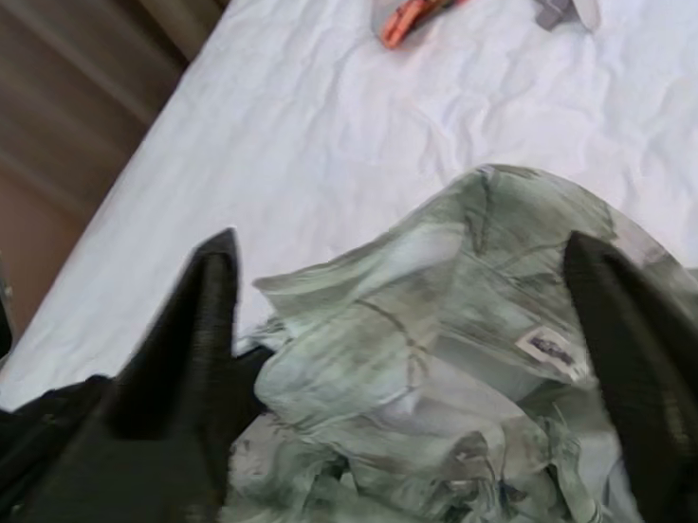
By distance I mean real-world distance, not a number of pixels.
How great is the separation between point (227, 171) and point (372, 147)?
0.25 m

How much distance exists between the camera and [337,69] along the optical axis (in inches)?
35.99

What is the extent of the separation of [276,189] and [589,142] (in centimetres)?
42.1

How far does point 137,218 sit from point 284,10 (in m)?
0.43

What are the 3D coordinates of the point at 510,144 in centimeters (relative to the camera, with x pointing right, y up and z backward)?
(17.8, 12.9, -67.3)

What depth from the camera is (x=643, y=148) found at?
1.936 feet

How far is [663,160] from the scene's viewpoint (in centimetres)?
57.4

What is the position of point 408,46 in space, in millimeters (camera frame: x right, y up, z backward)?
(84, 304, -869)

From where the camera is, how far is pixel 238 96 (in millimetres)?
1004

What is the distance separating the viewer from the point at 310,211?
31.78 inches

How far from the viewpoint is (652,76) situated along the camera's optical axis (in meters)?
0.62

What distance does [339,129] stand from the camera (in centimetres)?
85.5

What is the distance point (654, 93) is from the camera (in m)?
0.61

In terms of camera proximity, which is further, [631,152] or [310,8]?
[310,8]

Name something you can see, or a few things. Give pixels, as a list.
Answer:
- bunched-up shirt (471, 385)

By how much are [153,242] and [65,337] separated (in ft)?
0.62

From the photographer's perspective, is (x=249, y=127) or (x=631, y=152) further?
(x=249, y=127)
